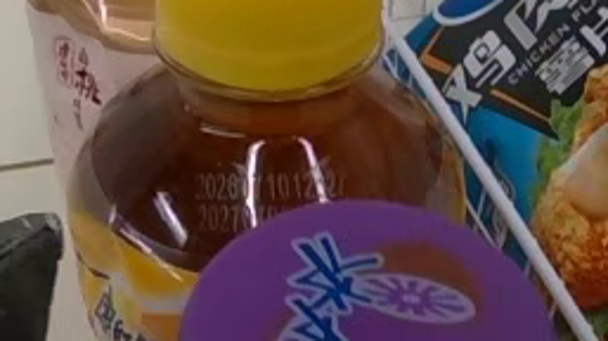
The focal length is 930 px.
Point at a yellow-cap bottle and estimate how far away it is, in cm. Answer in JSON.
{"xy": [268, 1], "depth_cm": 10.9}
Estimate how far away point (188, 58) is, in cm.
11.9
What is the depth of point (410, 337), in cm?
6.7
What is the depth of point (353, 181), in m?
0.12
